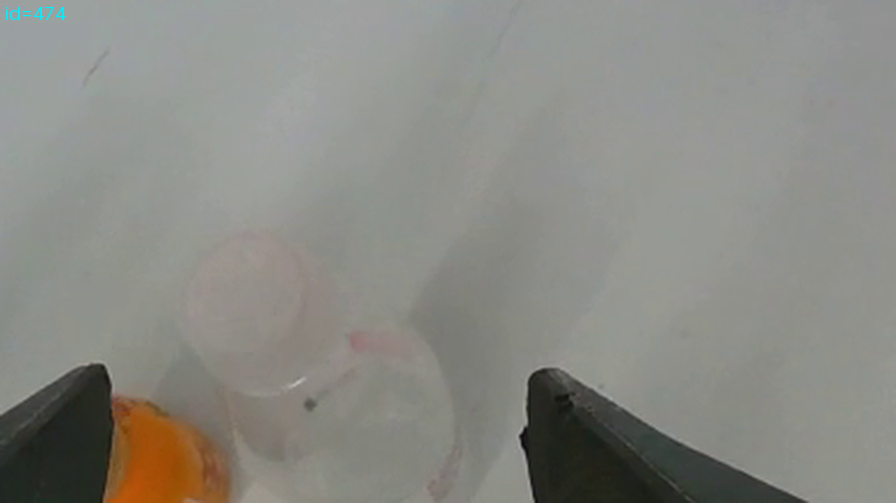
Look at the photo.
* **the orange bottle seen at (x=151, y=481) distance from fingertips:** 19 centimeters.
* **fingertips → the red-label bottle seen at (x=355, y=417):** 9 centimeters.
